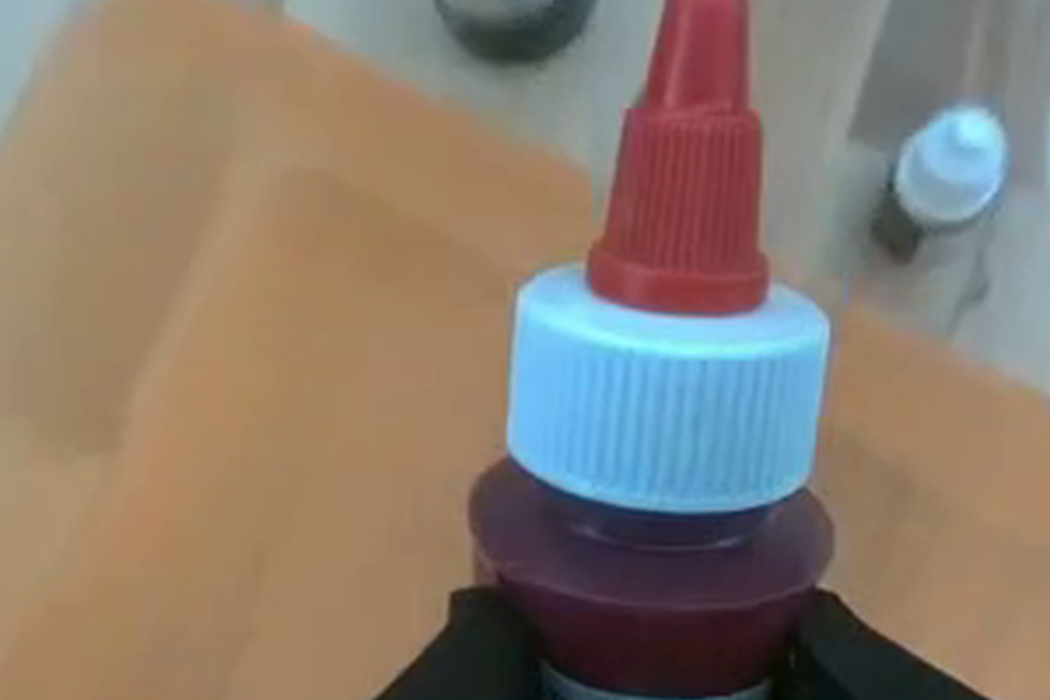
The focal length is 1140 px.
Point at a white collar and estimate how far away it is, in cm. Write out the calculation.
Position in the image: (670, 404)
Endpoints: (513, 381), (816, 407)
Apparent span = √((816 − 513)² + (407 − 381)²) = 304 px
Physical span ≈ 2.5 cm
Depth = focal length × physical span / apparent span = 1140 × 2.5 / 304 = 9.4 cm
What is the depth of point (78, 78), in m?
0.270
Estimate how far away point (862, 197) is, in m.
0.235
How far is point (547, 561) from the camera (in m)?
0.094
